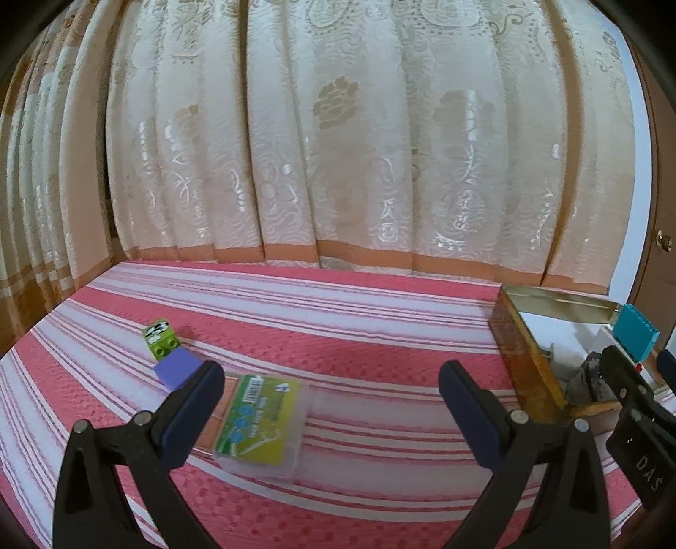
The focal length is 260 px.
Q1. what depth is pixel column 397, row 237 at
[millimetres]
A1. 380mm

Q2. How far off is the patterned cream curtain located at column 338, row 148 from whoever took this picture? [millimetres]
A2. 342mm

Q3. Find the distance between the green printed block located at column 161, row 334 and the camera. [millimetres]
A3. 209mm

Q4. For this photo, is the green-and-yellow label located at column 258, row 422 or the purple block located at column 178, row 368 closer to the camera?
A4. the green-and-yellow label

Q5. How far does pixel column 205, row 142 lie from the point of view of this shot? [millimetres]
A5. 324mm

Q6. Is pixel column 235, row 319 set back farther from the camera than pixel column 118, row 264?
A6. no

